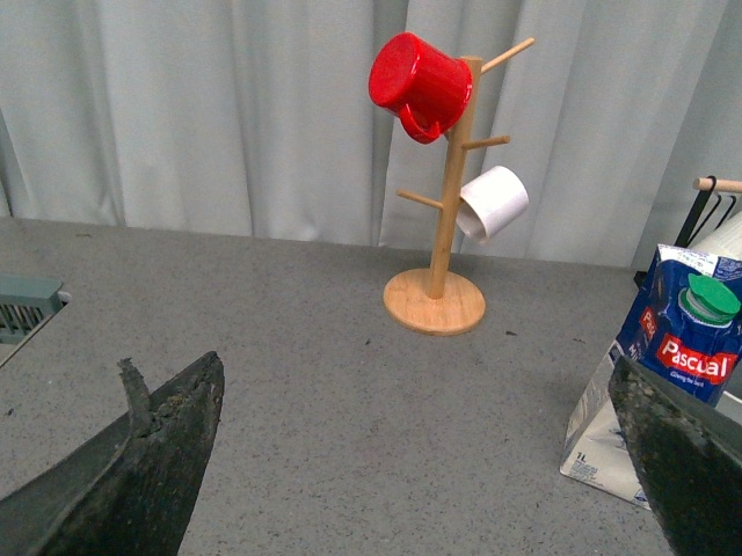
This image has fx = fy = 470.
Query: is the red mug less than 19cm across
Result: Yes.
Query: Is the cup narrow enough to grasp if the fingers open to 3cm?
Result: No.
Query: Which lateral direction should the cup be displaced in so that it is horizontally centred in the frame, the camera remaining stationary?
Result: Left.
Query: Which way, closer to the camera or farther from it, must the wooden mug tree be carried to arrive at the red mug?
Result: Closer.
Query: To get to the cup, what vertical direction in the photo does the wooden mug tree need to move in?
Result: Up.
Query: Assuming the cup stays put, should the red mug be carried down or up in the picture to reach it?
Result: Down.
